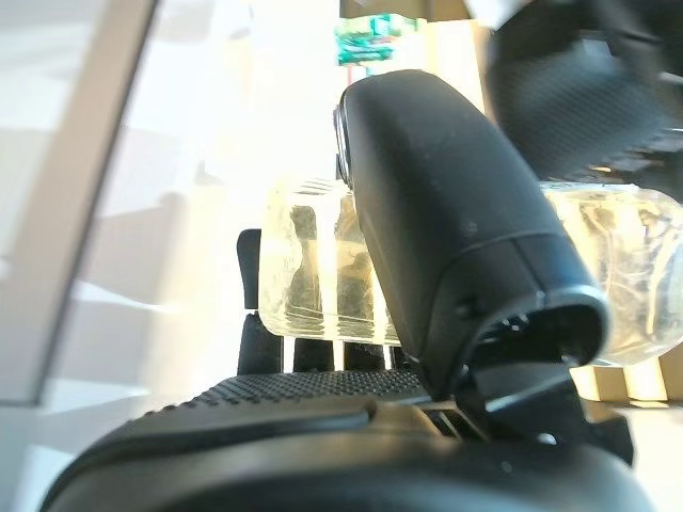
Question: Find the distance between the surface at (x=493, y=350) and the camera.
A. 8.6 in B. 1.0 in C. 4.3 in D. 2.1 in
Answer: D

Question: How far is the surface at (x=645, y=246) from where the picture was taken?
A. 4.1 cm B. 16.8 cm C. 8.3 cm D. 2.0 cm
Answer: C

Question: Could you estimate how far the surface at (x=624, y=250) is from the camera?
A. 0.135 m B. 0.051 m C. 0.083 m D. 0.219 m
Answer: C

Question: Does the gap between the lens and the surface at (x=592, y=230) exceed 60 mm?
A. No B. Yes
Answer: B

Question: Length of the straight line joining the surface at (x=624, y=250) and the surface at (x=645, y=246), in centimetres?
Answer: 0.5 cm

